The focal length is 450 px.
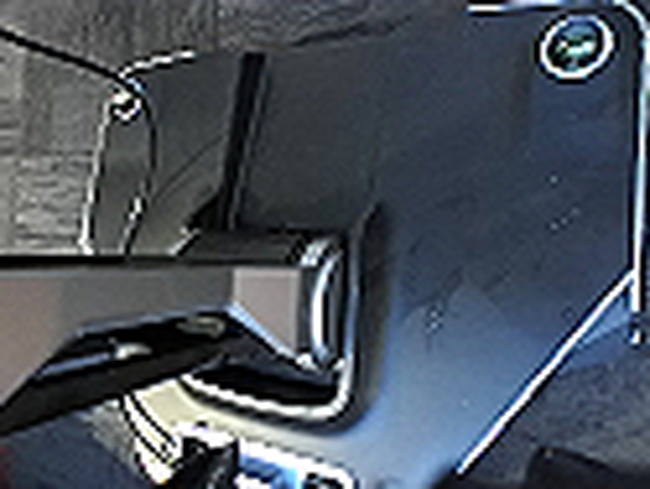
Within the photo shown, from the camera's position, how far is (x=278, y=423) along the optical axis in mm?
457

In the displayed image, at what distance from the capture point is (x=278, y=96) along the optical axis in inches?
22.90

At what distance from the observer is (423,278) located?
1.418ft

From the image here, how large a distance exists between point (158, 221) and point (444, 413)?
40.8cm

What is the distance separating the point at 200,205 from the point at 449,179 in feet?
0.97

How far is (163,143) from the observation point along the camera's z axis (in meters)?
0.60

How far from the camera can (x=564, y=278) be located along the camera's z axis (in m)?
0.39

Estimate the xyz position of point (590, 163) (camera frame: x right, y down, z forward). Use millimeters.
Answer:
(225, -68, 392)

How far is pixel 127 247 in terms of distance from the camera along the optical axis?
0.59 metres

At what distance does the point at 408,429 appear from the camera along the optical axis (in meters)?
0.42

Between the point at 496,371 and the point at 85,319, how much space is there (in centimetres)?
32.9

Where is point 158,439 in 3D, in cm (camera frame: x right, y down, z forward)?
(-19.1, 22.4, 51.2)

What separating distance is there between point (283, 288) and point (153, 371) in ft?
0.39

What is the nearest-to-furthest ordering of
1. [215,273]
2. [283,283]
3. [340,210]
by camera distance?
[215,273]
[283,283]
[340,210]

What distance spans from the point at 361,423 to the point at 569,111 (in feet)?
1.11

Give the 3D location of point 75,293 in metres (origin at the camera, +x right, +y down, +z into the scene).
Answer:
(-0.115, 0.023, 0.205)

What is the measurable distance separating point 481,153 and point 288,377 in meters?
0.31

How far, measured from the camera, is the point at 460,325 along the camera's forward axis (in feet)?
1.36

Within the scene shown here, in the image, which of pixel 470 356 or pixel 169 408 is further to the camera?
pixel 169 408

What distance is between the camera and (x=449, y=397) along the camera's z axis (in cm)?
40.7

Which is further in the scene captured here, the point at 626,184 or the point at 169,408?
the point at 169,408

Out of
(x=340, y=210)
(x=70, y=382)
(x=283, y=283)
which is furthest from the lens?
(x=340, y=210)

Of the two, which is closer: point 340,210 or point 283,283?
point 283,283
